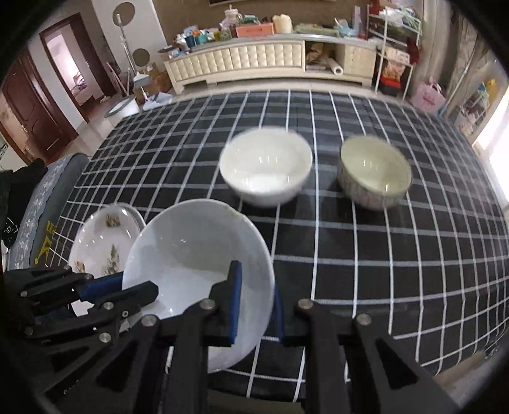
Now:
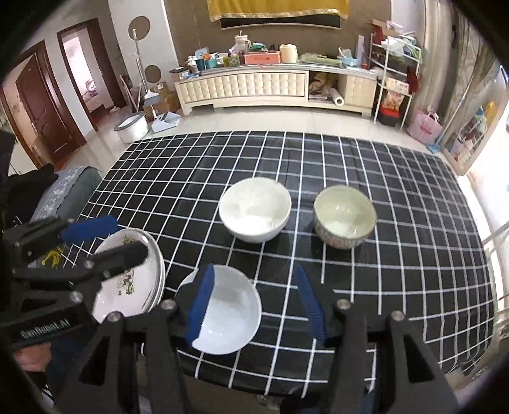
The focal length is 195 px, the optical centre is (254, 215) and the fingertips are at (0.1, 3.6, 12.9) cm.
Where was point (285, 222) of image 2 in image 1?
[305, 178]
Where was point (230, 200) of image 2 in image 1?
[233, 157]
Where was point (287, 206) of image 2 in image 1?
[306, 158]
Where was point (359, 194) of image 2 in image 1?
[387, 146]
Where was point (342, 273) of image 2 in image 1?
[377, 240]
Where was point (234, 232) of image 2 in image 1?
[241, 192]
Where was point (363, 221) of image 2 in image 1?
[395, 177]
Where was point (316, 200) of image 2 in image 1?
[341, 152]
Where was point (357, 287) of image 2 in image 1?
[395, 256]
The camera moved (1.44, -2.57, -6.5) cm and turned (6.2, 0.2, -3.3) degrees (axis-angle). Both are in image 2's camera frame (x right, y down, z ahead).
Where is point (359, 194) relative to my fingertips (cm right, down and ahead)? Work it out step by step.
Same point in image 1: (387, 146)
Lens distortion: too large to triangulate
Depth ≈ 27.9 cm
Right of the camera ≈ 16.8 cm
Down from the camera ≈ -3.4 cm
Offset = (right, down, depth) - fingertips = (16.8, -3.4, 27.9) - (0.1, 3.6, 12.9) = (16.7, -7.0, 15.0) cm
Between the fingers? no
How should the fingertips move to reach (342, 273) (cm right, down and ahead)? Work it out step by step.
Same point in image 1: (377, 240)
Lens distortion: too large to triangulate
Depth ≈ 26.1 cm
Right of the camera ≈ 13.1 cm
Down from the camera ≈ 8.6 cm
Offset = (right, down, depth) - fingertips = (13.1, 8.6, 26.1) - (0.1, 3.6, 12.9) = (13.0, 5.0, 13.2) cm
Between the fingers? no
